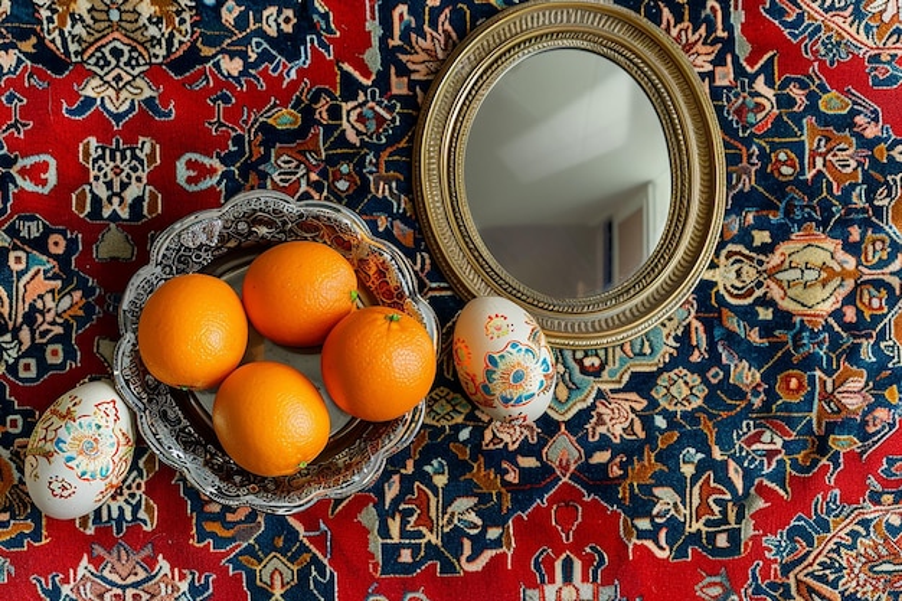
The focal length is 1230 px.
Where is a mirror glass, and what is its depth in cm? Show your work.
Location: (568, 172)
Opposite edges: (556, 51), (579, 296)
Apparent size = √((579 − 556)² + (296 − 51)²) = 246 px
Physical size ≈ 16.8 cm
Distance = focal length × physical size ÷ apparent size = 1230 × 16.8 ÷ 246 = 84.0 cm
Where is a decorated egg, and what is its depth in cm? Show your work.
Location: (79, 451)
Opposite edges: (49, 515), (110, 384)
Apparent size = √((110 − 49)² + (515 − 384)²) = 145 px
Physical size ≈ 9.0 cm
Distance = focal length × physical size ÷ apparent size = 1230 × 9.0 ÷ 145 = 76.3 cm
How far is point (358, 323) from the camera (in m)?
0.742
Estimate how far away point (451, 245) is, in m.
0.837
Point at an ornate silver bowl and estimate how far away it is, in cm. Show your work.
Location: (192, 410)
Opposite edges: (261, 508), (267, 190)
Apparent size = √((267 − 261)² + (508 − 190)²) = 318 px
Physical size ≈ 20.5 cm
Distance = focal length × physical size ÷ apparent size = 1230 × 20.5 ÷ 318 = 79.3 cm
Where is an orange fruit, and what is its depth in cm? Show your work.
Location: (270, 418)
Opposite edges: (225, 379), (314, 457)
Apparent size = √((314 − 225)² + (457 − 379)²) = 118 px
Physical size ≈ 7.1 cm
Distance = focal length × physical size ÷ apparent size = 1230 × 7.1 ÷ 118 = 74.0 cm
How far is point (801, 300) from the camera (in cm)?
86.1
